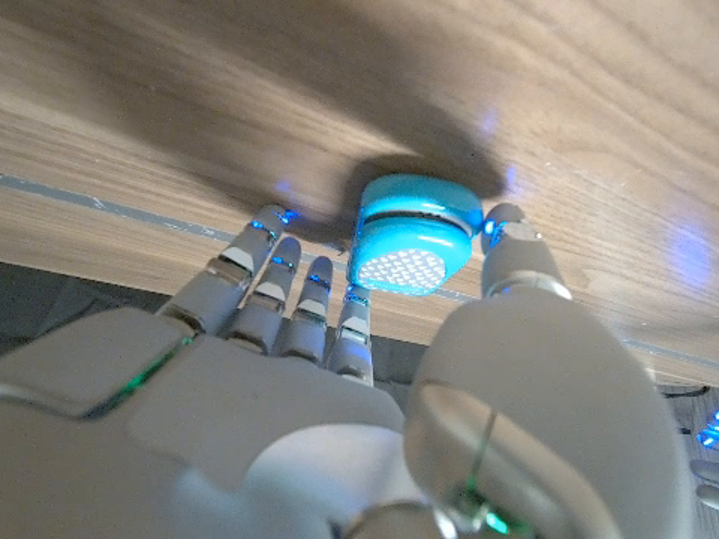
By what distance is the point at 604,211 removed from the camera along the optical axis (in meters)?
0.148

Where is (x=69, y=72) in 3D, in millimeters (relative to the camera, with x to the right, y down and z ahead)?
(-96, -60, 112)

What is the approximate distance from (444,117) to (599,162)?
0.060 m

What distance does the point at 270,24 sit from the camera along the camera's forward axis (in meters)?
0.089

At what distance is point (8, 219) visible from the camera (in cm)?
24.6

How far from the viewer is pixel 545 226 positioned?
0.538 feet

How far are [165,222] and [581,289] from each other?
29.0cm

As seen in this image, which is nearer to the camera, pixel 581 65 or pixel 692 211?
pixel 581 65

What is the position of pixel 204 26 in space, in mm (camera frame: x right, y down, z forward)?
(-42, -61, 91)

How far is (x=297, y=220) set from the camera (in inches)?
7.49

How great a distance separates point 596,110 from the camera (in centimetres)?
10.0

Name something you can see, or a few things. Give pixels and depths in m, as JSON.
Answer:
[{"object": "cyan phone", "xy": [405, 247], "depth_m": 0.117}]

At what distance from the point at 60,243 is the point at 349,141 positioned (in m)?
0.299

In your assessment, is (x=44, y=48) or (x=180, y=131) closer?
(x=44, y=48)

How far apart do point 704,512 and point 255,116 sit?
2.175 meters

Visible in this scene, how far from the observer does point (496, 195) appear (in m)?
0.146

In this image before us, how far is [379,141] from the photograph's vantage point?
12.3cm

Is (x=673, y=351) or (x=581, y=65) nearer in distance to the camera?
(x=581, y=65)
